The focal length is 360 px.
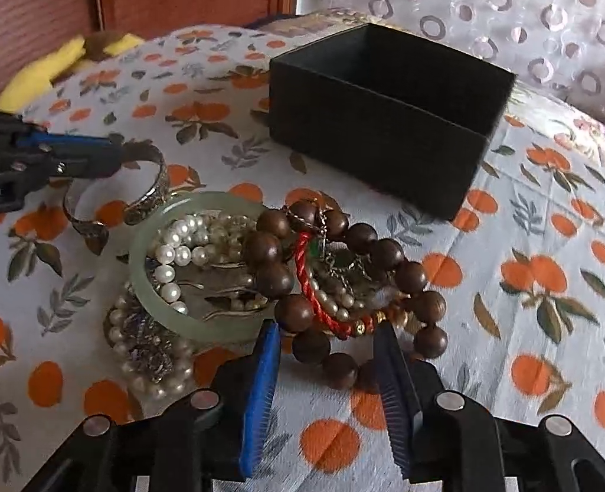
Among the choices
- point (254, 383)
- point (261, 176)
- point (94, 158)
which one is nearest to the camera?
point (254, 383)

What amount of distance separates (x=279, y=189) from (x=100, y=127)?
164 millimetres

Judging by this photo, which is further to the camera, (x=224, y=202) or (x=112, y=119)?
(x=112, y=119)

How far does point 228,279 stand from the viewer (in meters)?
0.149

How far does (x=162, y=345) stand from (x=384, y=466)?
0.091 metres

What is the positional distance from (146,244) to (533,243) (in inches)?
7.90

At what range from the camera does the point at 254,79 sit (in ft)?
0.950

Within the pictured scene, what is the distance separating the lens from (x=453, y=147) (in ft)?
0.505

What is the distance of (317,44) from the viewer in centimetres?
21.0

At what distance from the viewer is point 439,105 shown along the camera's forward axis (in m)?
0.251

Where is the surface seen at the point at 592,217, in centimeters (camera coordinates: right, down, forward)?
(20.7, -2.0, 20.0)

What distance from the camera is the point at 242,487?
10.3 cm

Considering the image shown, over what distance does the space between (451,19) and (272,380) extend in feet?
6.968

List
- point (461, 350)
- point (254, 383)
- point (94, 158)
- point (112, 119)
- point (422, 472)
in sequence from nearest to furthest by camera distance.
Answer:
point (422, 472)
point (254, 383)
point (461, 350)
point (94, 158)
point (112, 119)

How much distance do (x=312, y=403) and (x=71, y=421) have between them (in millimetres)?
98

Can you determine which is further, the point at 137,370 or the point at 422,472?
the point at 137,370

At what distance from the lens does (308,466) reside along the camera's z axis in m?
0.110

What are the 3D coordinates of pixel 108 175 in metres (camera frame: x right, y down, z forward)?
(-0.109, -0.039, 0.180)

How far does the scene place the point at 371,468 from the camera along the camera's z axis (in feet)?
0.358

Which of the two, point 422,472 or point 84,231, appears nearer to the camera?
point 422,472

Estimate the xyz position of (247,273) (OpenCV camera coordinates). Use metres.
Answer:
(-0.023, 0.011, 0.149)

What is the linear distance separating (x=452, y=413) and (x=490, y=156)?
0.718ft

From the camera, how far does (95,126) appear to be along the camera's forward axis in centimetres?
24.2
